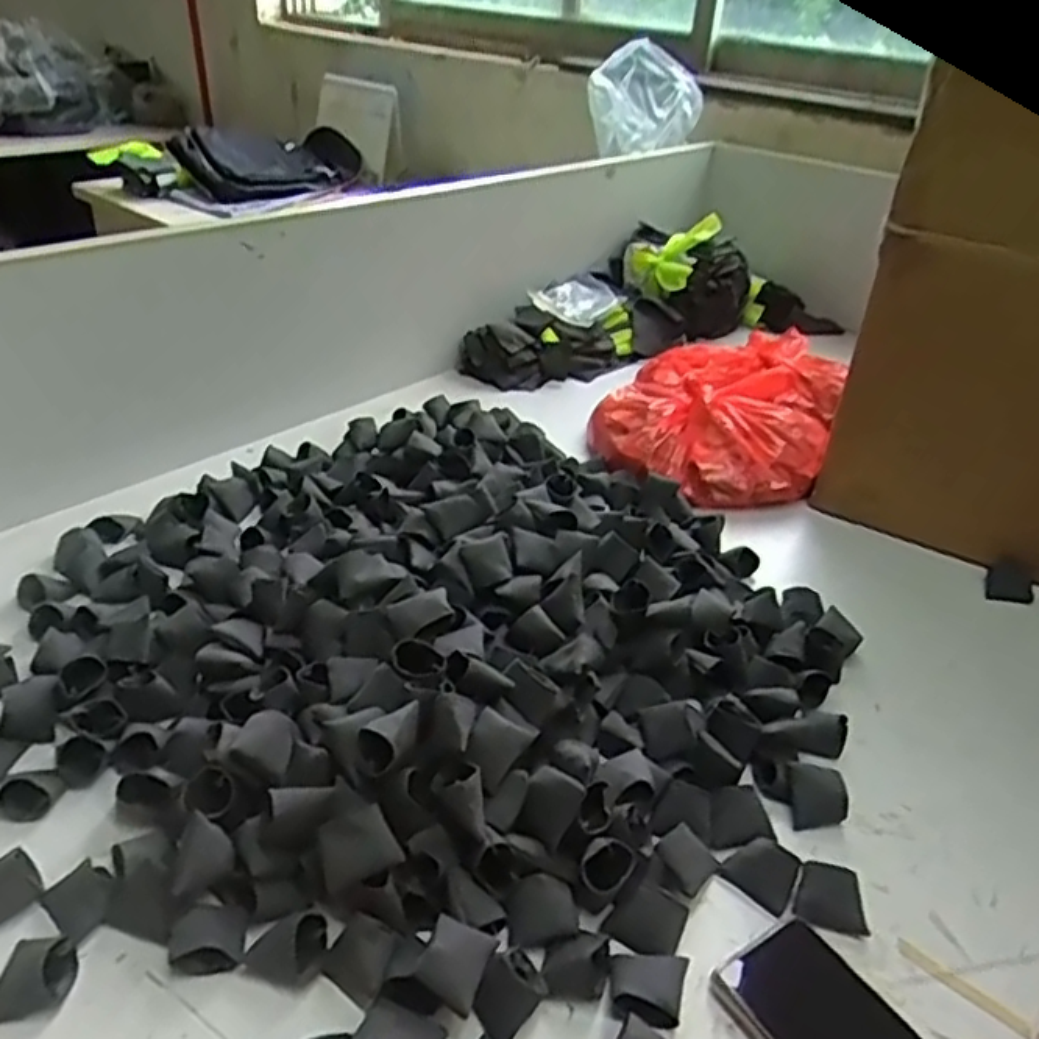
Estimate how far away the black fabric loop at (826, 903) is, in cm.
53.8
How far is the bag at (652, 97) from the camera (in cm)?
130.5
